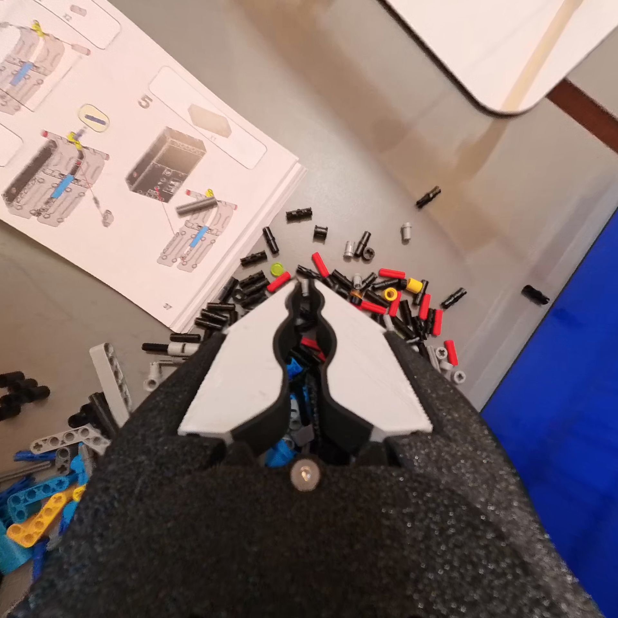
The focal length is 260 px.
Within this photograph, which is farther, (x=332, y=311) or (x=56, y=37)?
(x=56, y=37)

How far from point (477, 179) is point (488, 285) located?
0.230 ft

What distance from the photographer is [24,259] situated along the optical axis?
14.9 centimetres

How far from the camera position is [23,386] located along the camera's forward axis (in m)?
0.140

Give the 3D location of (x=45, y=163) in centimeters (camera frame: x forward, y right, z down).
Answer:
(14.1, -14.3, -7.9)

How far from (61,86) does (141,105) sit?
0.131 ft

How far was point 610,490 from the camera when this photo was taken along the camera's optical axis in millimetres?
87

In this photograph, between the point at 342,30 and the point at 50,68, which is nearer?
the point at 50,68

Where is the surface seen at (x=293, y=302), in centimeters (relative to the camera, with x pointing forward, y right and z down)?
(11.8, -0.7, -0.3)

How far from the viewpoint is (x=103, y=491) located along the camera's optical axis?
5.3 cm

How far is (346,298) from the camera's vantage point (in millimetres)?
158

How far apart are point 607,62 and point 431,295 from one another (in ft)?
0.671

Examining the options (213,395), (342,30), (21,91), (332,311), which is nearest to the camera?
(213,395)

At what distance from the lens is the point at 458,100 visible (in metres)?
0.170

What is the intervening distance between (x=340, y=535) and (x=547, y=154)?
246 mm

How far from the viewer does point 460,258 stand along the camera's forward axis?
0.167 m

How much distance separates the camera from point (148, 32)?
157 mm

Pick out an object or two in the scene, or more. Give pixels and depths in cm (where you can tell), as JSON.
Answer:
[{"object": "small grey pin", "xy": [305, 287]}, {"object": "blue bin", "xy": [562, 367], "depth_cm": 13.3}]
